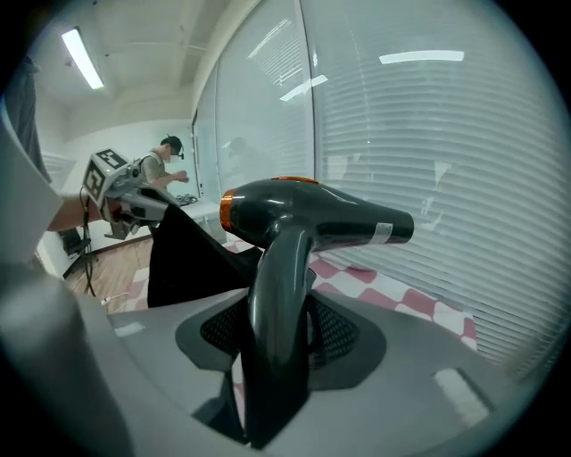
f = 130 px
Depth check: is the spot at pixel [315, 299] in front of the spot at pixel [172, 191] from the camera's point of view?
Yes.
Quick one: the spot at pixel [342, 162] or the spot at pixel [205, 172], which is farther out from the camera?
The spot at pixel [205, 172].
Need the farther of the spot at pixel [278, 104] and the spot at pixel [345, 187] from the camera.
The spot at pixel [278, 104] is more distant.
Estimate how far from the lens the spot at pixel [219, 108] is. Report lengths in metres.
Depth: 0.893 m.
